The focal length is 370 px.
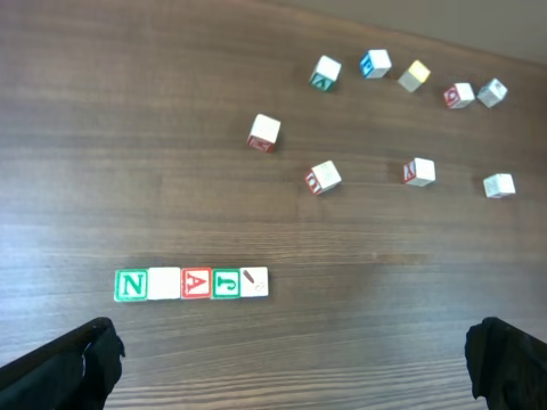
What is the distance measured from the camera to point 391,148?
524 mm

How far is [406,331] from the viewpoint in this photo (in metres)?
0.456

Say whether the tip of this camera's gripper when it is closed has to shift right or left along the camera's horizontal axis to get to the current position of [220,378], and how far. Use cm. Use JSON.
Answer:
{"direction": "left", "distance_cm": 6.0}

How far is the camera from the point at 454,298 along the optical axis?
0.486 m

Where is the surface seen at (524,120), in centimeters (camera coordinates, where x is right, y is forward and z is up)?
(44.4, 62.0, 15.0)

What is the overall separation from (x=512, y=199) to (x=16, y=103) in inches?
26.75

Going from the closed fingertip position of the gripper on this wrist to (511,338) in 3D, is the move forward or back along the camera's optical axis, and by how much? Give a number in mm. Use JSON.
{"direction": "back", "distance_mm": 17}

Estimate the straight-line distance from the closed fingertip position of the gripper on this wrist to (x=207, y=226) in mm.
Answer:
341

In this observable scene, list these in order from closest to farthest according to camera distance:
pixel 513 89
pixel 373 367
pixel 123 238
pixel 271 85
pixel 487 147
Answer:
pixel 123 238 → pixel 373 367 → pixel 271 85 → pixel 487 147 → pixel 513 89

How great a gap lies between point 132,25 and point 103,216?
24.4 centimetres

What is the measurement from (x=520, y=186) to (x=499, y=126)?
0.347ft

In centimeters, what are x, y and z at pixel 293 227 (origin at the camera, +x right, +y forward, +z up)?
(2.5, 45.3, -2.7)

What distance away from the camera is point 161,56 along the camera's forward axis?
467mm

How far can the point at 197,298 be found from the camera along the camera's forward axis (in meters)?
0.402

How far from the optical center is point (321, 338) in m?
0.426

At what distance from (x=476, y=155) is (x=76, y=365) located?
2.030 feet

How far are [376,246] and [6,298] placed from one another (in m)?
0.403

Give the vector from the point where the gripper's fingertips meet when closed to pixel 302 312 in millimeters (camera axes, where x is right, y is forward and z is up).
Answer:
(29, 333, -91)

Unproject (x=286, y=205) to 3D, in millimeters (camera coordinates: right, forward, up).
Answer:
(17, 458, -1)

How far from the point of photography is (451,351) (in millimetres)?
465

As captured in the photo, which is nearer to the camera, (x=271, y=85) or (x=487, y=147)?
(x=271, y=85)

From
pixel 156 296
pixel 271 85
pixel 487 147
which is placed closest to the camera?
pixel 156 296

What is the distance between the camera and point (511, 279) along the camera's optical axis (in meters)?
0.521

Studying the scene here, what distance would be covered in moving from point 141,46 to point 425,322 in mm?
500

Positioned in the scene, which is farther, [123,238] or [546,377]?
[123,238]

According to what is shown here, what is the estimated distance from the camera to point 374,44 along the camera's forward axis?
56.8 cm

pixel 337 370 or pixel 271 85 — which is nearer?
pixel 337 370
